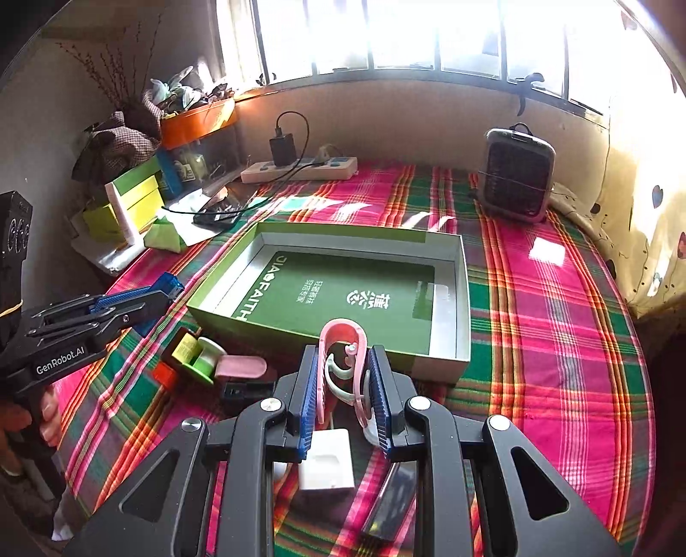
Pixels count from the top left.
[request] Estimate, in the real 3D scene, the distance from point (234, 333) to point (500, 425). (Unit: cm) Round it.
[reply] 21 cm
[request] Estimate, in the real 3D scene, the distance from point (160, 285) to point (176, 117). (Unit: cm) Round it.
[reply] 54 cm
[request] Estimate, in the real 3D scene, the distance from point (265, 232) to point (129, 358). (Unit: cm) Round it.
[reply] 23 cm
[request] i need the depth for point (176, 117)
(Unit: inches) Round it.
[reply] 17 in
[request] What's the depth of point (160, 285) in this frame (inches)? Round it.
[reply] 7 in
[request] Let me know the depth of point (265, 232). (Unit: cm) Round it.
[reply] 32 cm
